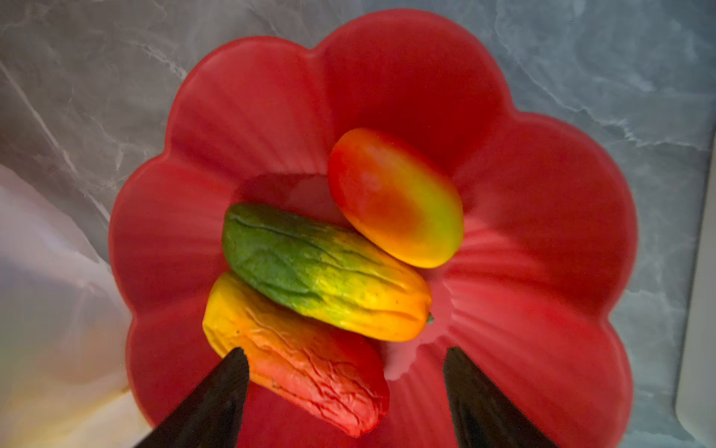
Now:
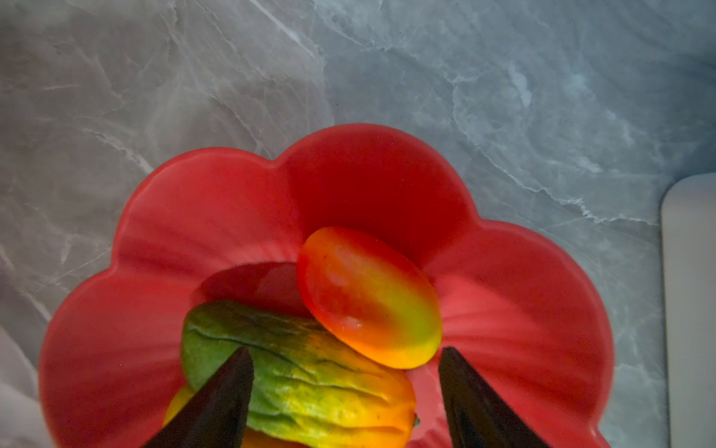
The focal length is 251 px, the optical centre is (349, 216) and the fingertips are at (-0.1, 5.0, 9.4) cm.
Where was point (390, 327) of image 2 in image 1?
[413, 223]
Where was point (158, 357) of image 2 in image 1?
[202, 249]
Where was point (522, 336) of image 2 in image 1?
[543, 244]
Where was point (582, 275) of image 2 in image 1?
[616, 172]
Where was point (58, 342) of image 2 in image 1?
[122, 219]
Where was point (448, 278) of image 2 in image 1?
[475, 187]
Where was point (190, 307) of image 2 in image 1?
[230, 205]
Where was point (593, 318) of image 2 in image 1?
[621, 215]
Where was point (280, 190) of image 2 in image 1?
[317, 85]
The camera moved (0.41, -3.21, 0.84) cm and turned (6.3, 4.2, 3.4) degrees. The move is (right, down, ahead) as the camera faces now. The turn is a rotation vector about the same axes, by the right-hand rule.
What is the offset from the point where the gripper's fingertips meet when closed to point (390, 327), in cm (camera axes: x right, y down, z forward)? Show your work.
In image 1: (413, 223)
Lens distortion: small, but non-square pixels can throw off triangulation
Estimated depth: about 10.7 cm
Right of the camera: about 1.8 cm
Down from the camera: about 4.4 cm
Offset = (right, down, depth) - fingertips = (1.8, 4.4, 10.7) - (-0.1, 5.0, 9.4) = (1.9, -0.6, 1.3) cm
Between the fingers? maybe
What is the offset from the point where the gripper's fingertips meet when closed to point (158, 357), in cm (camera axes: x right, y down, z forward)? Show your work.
In image 1: (202, 249)
Lens distortion: small, but non-square pixels can throw off triangulation
Estimated depth: about 14.2 cm
Right of the camera: about -10.8 cm
Down from the camera: about 7.4 cm
Offset = (right, down, depth) - fingertips = (-10.8, 7.4, 14.2) - (-0.1, 5.0, 9.4) = (-10.7, 2.4, 4.8) cm
Between the fingers? no
